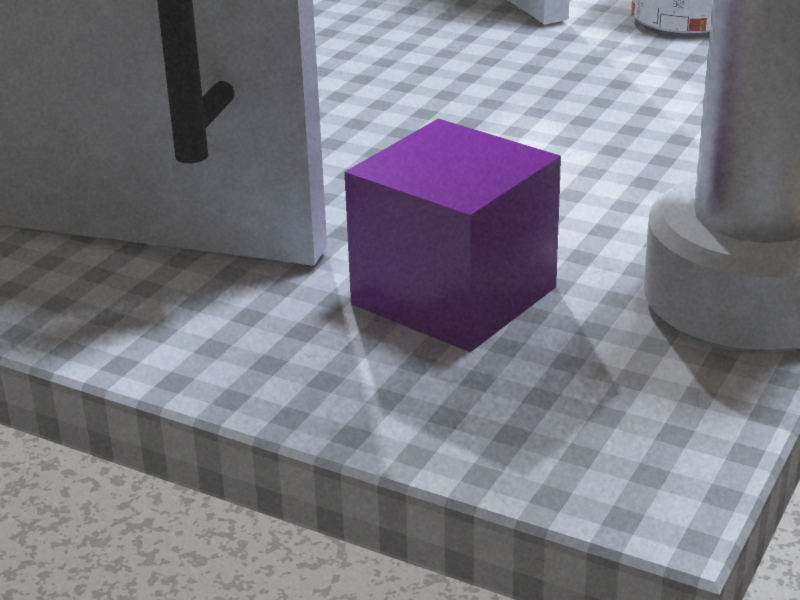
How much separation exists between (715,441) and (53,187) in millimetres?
259

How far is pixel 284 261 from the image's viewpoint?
53.3 centimetres

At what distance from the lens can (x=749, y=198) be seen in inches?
18.26

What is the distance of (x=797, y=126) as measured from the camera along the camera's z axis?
449mm

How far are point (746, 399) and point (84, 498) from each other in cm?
106.7

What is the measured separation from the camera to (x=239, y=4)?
19.05 inches

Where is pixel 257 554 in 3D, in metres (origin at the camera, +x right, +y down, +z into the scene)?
(-0.131, 0.233, 1.354)

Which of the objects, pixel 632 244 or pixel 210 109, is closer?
pixel 210 109

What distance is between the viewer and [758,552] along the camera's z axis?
0.428m

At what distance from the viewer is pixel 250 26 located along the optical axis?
48.7 cm

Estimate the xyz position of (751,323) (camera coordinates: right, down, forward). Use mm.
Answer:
(112, 7, 469)

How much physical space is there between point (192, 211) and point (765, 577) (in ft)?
3.014

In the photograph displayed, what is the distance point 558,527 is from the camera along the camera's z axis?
0.408 meters

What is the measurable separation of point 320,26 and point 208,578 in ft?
2.359

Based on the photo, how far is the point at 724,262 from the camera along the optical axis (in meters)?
0.464

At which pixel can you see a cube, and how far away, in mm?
[453,231], 465 mm

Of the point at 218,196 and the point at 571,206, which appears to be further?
the point at 571,206

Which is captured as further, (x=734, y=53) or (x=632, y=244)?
(x=632, y=244)
